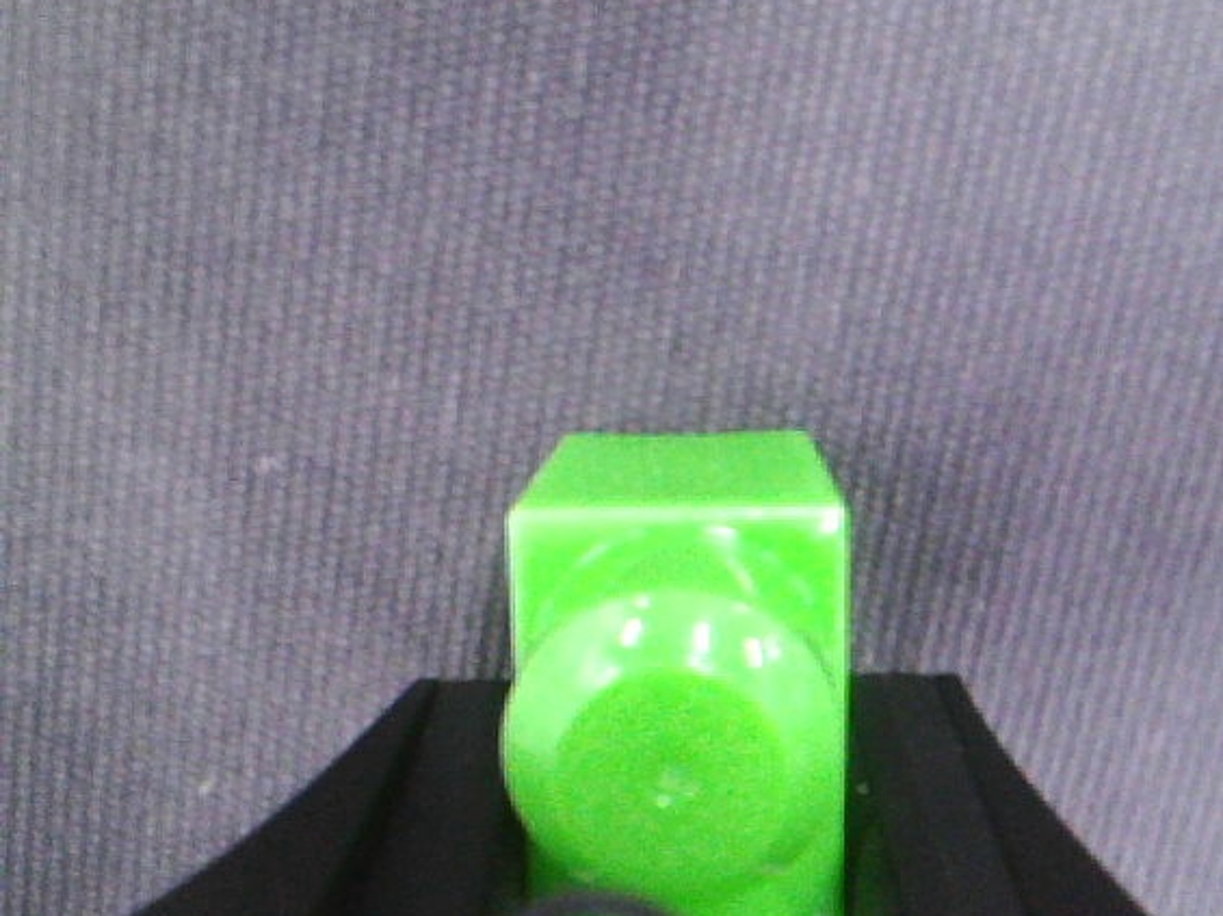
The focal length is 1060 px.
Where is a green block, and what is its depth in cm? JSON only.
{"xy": [676, 737], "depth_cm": 8.6}
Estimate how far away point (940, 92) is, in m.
0.126
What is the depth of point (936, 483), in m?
0.144
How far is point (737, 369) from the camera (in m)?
0.142
